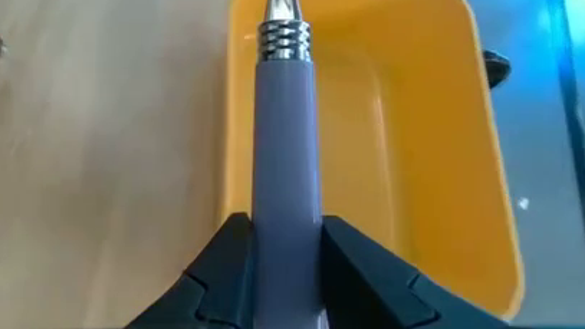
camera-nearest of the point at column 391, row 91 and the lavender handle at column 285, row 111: the lavender handle at column 285, row 111
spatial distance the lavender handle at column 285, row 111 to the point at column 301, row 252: 3 centimetres
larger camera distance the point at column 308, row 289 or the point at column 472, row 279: the point at column 472, row 279
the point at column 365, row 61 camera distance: 32 centimetres
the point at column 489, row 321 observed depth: 6 centimetres
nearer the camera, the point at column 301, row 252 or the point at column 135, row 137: the point at column 301, row 252
